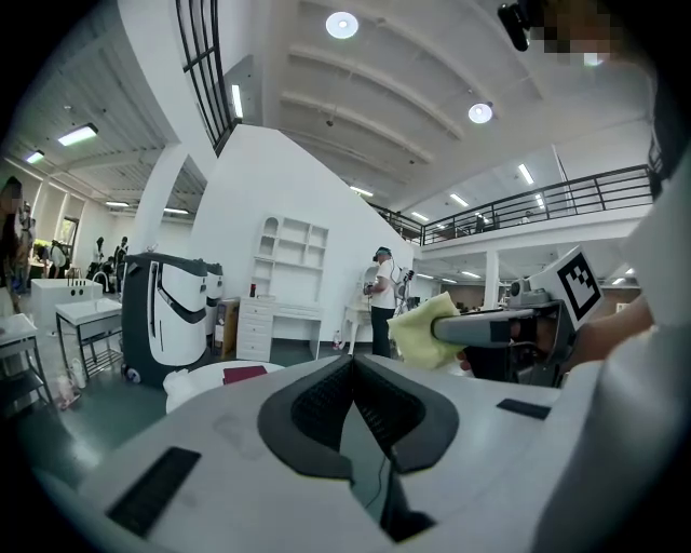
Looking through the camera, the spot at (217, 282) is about 1.7 metres away.
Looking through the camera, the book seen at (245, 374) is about 0.5 metres away.
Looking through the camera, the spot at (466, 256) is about 4.1 metres away.
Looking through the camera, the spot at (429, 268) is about 5.8 metres away.
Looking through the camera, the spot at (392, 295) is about 1.9 metres away.
